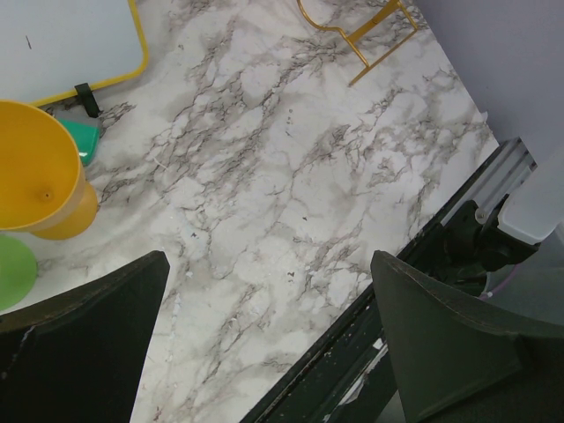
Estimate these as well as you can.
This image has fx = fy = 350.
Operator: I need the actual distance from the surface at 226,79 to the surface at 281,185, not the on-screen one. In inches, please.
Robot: Looks like 6.3 in.
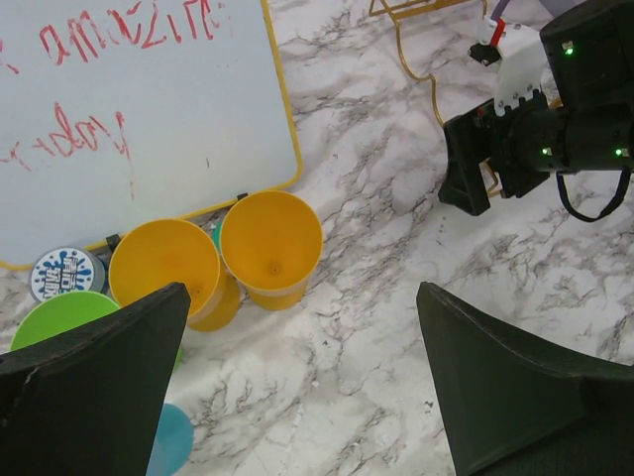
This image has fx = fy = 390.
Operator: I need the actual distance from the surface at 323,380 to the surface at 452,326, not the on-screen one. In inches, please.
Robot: Looks like 14.0 in.
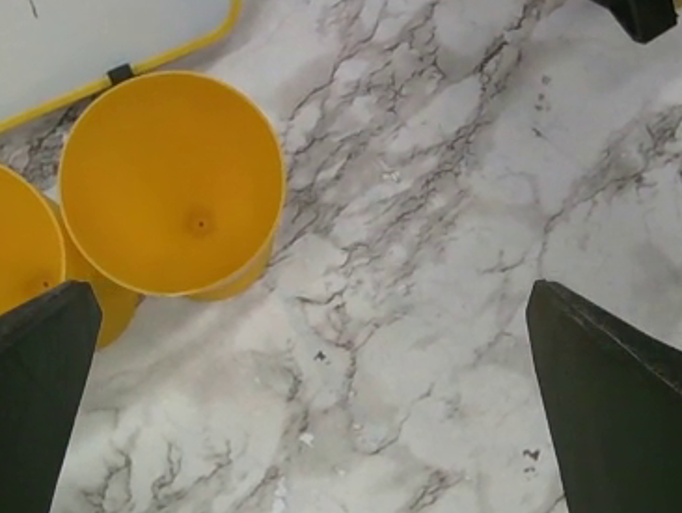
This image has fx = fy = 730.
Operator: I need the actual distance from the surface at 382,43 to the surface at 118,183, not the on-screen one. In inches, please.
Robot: Looks like 8.5 in.
